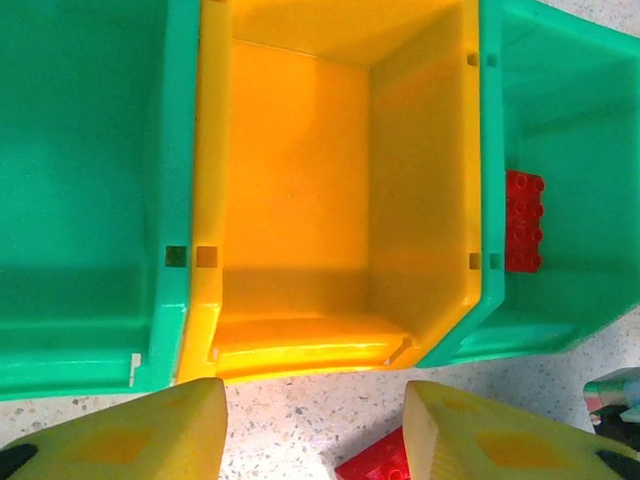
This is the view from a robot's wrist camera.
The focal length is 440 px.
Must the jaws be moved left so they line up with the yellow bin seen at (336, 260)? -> no
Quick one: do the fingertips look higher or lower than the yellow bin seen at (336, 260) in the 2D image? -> lower
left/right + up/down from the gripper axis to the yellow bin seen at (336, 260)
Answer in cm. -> right by 1.2 centimeters; down by 4.7 centimeters
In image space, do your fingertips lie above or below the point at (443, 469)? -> above
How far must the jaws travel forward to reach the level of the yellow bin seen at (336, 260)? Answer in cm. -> 14.6 centimeters
